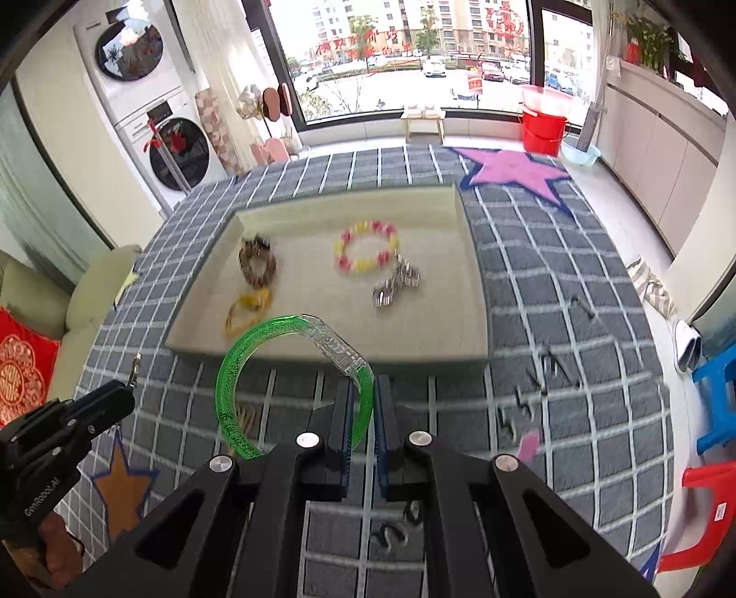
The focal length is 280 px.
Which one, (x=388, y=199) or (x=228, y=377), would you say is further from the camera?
(x=388, y=199)

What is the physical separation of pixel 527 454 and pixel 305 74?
2279 mm

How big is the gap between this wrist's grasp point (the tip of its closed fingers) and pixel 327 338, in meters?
0.031

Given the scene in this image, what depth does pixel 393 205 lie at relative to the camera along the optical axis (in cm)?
30.7

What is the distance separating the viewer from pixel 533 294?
22.2cm

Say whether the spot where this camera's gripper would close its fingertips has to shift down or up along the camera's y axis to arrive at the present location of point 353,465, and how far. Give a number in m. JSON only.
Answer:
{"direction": "down", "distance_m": 0.069}

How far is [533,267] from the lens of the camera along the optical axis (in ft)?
0.779

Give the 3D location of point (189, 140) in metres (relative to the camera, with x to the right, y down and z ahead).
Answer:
(-1.082, -1.105, 1.299)

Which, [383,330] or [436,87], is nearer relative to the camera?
[383,330]

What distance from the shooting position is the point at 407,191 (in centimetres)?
29.6

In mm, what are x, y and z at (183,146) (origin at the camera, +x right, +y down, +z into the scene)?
(-1091, -1035, 1263)

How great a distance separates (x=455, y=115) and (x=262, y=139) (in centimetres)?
135.8

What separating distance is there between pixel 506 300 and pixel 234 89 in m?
2.098

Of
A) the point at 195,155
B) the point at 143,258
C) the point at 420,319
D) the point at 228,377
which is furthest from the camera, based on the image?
the point at 195,155

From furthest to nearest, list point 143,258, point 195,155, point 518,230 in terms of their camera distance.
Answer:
point 195,155 → point 143,258 → point 518,230

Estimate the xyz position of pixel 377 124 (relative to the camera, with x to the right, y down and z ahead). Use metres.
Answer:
(0.125, -1.341, 1.680)

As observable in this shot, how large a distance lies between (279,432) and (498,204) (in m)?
0.339

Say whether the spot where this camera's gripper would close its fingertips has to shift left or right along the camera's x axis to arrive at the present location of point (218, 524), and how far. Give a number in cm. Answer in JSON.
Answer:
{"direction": "left", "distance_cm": 3.4}

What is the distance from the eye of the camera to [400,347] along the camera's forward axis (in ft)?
0.728

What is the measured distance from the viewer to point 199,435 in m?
0.208

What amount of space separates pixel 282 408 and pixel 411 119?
1875mm

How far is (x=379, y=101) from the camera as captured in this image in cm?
159.9

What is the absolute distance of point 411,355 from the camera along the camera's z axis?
0.216 meters

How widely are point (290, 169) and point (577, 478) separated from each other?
572mm

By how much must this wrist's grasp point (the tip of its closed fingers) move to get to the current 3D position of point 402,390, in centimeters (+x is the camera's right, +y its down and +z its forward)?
(3.0, 2.0, 7.4)

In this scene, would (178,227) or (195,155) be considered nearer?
(178,227)

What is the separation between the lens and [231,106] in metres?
1.384
